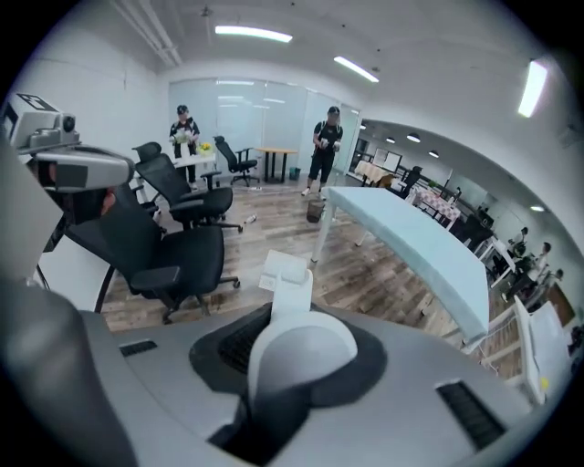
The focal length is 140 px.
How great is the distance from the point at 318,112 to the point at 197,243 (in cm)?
411.7

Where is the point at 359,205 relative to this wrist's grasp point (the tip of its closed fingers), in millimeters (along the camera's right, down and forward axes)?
(415, -238, 656)

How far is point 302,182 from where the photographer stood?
3.177 meters

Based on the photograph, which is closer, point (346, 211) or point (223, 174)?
point (346, 211)

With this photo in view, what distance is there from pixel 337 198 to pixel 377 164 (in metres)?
3.095

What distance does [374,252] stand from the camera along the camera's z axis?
1.595 meters

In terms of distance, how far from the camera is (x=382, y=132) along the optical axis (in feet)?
13.932

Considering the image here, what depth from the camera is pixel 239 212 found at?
6.151 feet

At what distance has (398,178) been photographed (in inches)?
112.12

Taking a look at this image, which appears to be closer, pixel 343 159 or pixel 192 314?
pixel 192 314

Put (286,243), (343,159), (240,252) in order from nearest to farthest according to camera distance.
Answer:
(240,252) → (286,243) → (343,159)

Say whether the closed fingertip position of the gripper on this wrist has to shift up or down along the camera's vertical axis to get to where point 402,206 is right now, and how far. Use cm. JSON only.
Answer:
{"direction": "up", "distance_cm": 29.6}

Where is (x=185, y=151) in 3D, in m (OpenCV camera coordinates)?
(-1.159, -0.933, 1.153)

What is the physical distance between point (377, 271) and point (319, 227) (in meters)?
0.896

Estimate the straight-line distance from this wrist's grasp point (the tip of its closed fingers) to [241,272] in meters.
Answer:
1.178

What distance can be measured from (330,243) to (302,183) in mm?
2053

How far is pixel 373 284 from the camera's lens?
48.09 inches

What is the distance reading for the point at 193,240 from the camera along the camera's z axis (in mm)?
775

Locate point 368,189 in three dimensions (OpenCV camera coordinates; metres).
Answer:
(0.671, -0.416, 1.081)

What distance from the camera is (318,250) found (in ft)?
4.197

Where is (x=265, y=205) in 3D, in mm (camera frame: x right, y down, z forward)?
(-414, -489, 2117)

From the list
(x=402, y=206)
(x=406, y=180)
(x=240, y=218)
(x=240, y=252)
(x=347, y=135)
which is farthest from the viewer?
(x=347, y=135)

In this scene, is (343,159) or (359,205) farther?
(343,159)

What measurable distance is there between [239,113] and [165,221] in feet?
8.691

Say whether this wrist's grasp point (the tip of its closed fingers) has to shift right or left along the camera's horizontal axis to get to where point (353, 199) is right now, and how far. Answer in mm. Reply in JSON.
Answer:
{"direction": "right", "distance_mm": 405}

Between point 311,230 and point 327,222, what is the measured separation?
700mm

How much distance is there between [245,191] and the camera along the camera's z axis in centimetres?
243.4
